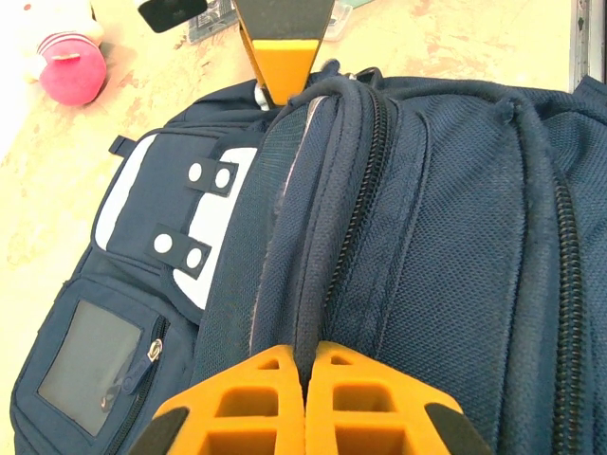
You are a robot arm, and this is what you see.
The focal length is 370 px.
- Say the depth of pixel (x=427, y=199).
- 4.1 in
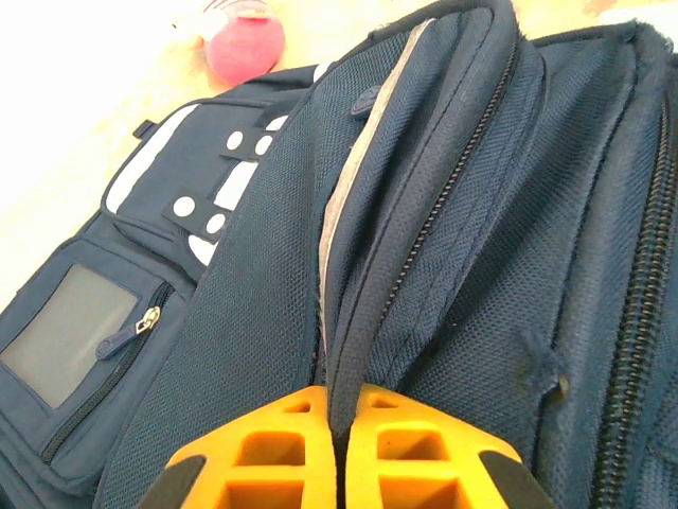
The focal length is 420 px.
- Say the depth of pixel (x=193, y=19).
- 16.2 in
